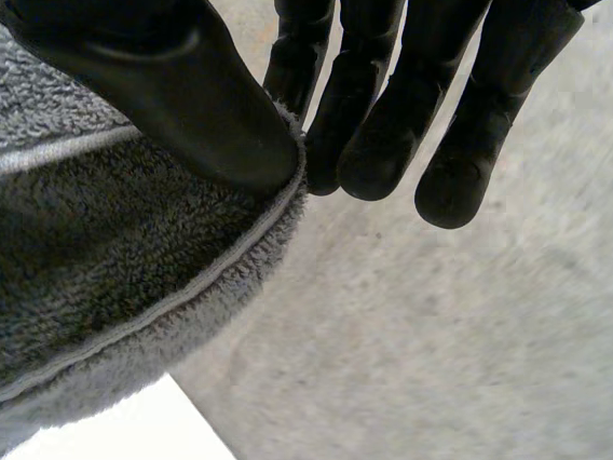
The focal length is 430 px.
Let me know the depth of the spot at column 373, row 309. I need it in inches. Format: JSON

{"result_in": 26.0}

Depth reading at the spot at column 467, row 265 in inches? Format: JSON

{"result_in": 24.5}

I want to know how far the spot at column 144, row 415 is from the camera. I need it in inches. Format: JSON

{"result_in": 25.4}

